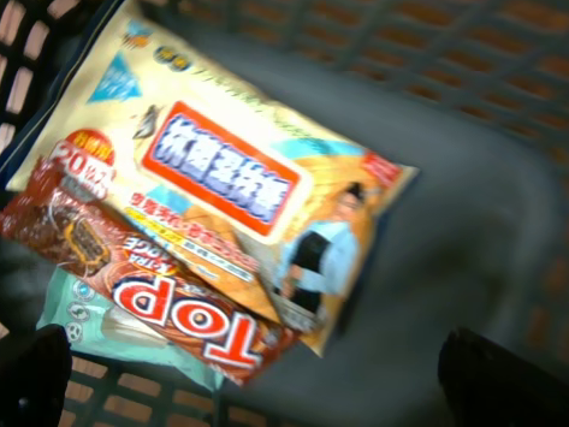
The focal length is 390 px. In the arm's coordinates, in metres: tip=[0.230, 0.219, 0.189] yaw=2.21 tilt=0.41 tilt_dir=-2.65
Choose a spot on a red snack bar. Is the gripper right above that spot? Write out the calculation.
Red snack bar: pixel (54, 218)
Where the gripper would land: (235, 260)
Error right in the image ~ -0.096 m
Error up in the image ~ 0.023 m
Image right, in the arm's axes = (cos(yaw), sin(yaw)) = (cos(2.21), sin(2.21)) = (-0.597, 0.803)
Image up, in the arm's axes = (-sin(yaw), cos(yaw)) = (-0.803, -0.597)
Move = error right * image right + error up * image up = -0.096 * (-0.597, 0.803) + 0.023 * (-0.803, -0.597) = (0.039, -0.091) m
Target = tip + move = (0.230, 0.219) + (0.039, -0.091) = (0.269, 0.128) m
Distance to move = sqrt(0.039**2 + (-0.091)**2) = 0.099 m
Lined up (within 0.02 m)? 0.099 >= 0.02, so no
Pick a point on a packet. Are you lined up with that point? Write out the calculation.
Packet: pixel (253, 191)
Where the gripper would land: (235, 260)
Error right in the image ~ 0.011 m
Error up in the image ~ 0.038 m
Image right, in the arm's axes = (cos(yaw), sin(yaw)) = (cos(2.21), sin(2.21)) = (-0.597, 0.803)
Image up, in the arm's axes = (-sin(yaw), cos(yaw)) = (-0.803, -0.597)
Move = error right * image right + error up * image up = 0.011 * (-0.597, 0.803) + 0.038 * (-0.803, -0.597) = (-0.037, -0.014) m
Target = tip + move = (0.230, 0.219) + (-0.037, -0.014) = (0.193, 0.205) m
Distance to move = sqrt((-0.037)**2 + (-0.014)**2) = 0.040 m
Lined up (within 0.02 m)? 0.040 >= 0.02, so no
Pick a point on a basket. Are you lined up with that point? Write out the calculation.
Basket: pixel (474, 83)
Where the gripper would land: (235, 260)
Error right in the image ~ 0.129 m
Error up in the image ~ 0.098 m
Image right, in the arm's axes = (cos(yaw), sin(yaw)) = (cos(2.21), sin(2.21)) = (-0.597, 0.803)
Image up, in the arm's axes = (-sin(yaw), cos(yaw)) = (-0.803, -0.597)
Move = error right * image right + error up * image up = 0.129 * (-0.597, 0.803) + 0.098 * (-0.803, -0.597) = (-0.156, 0.045) m
Target = tip + move = (0.230, 0.219) + (-0.156, 0.045) = (0.074, 0.264) m
Distance to move = sqrt((-0.156)**2 + 0.045**2) = 0.162 m
Lined up (within 0.02 m)? 0.162 >= 0.02, so no
